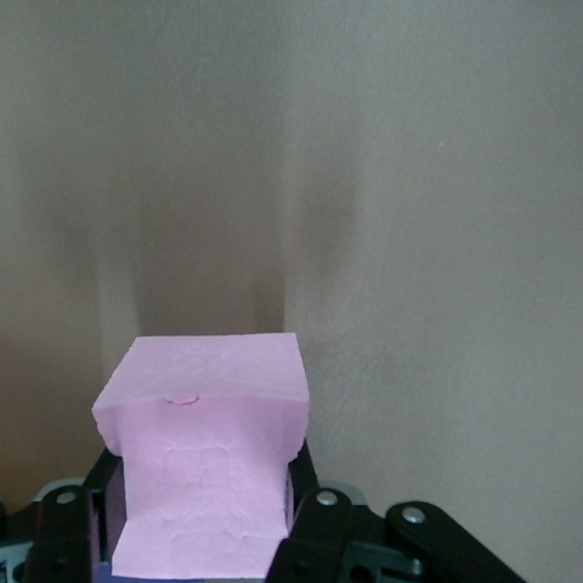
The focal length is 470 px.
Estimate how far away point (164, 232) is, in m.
0.211
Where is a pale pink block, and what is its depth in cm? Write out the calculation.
Pixel: (203, 413)
Edge pixels: (123, 458), (295, 455)
Size in the image = √((295 − 123)² + (458 − 455)²) = 172 px
Actual size ≈ 4.9 cm
Distance from the camera = focal length × actual size / size in the image = 470 × 4.9 / 172 = 13.4 cm
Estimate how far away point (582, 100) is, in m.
0.182
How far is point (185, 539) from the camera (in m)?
0.138
